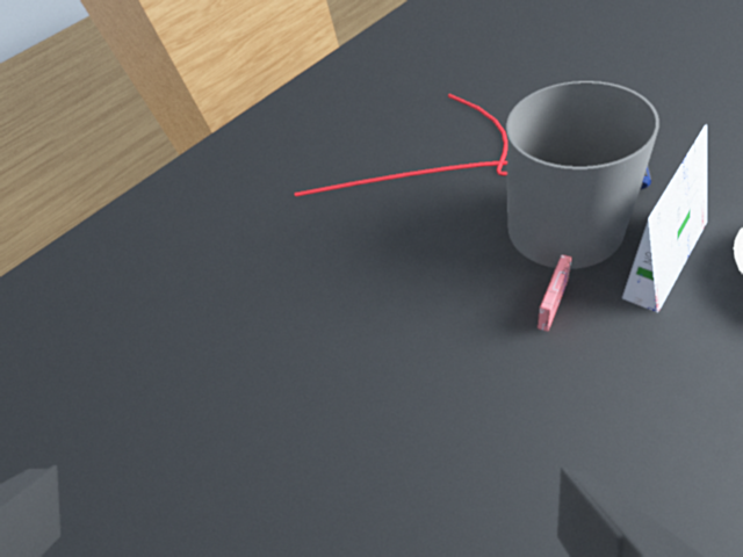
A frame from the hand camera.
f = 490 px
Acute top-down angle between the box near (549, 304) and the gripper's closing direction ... 61 degrees
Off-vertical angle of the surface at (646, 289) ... 0 degrees
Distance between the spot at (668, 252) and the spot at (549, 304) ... 9.7 cm
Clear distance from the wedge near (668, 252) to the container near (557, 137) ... 2.1 cm
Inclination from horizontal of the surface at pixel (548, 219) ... 89 degrees
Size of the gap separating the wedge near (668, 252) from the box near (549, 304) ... 4.4 cm
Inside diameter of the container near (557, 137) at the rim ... 10.1 cm
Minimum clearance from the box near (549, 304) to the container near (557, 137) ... 1.0 cm
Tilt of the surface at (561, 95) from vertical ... 0 degrees
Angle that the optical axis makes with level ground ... 51 degrees
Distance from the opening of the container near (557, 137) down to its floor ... 10.8 cm
